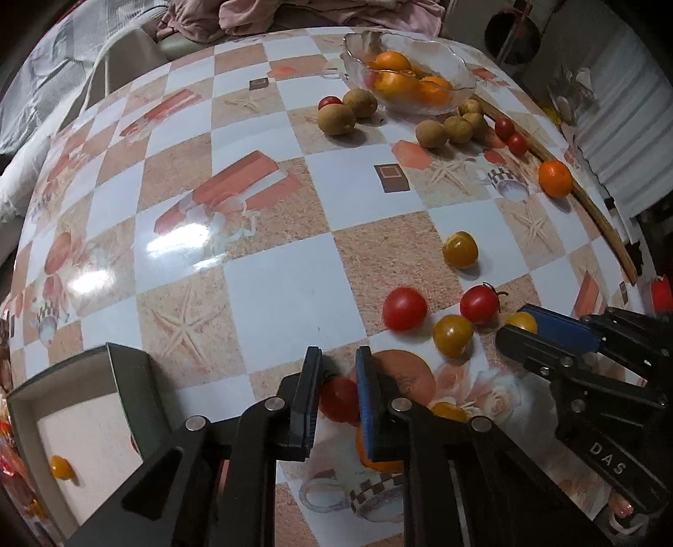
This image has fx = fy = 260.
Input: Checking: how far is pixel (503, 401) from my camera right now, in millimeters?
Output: 128 millimeters
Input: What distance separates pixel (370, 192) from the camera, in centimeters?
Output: 16.0 centimeters
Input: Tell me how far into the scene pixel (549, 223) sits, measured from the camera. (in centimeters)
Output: 17.1 centimeters
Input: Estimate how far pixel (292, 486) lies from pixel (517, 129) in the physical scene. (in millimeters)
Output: 361 millimeters
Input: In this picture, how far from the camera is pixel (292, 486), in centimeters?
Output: 10.8 centimeters
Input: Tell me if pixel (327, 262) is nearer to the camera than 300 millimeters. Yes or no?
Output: Yes
